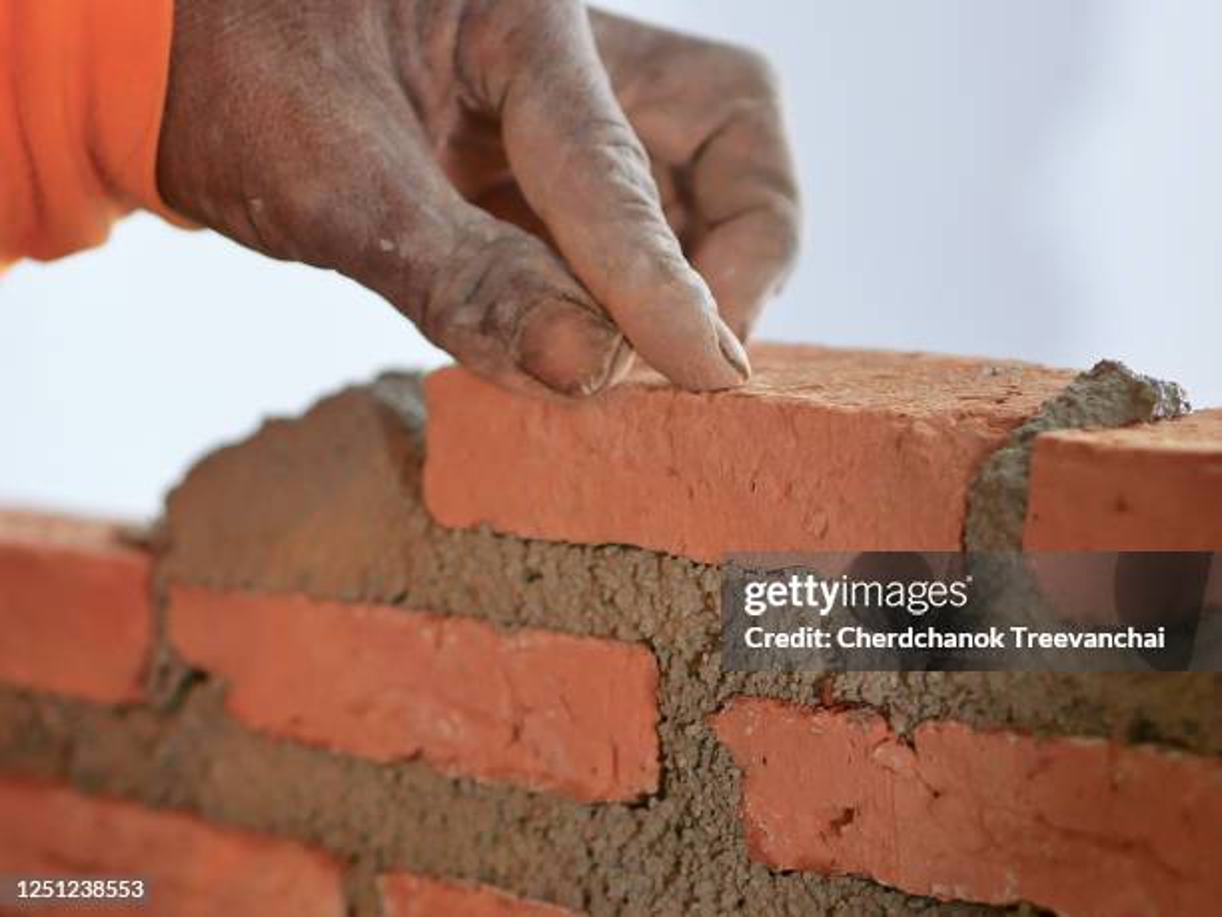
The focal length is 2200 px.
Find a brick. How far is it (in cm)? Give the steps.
Position in the image: (735, 452)
Edges: (424, 476), (1065, 380)
Span in pixels = √((1065 - 424)² + (476 - 380)²) = 648 px
True span ≈ 12.0 cm
Distance from the camera = focal length · true span / span in pixels = 2200 · 12.0 / 648 = 40.7 cm
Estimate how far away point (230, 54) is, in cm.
43.4
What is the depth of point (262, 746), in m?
0.485
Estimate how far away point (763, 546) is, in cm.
40.1
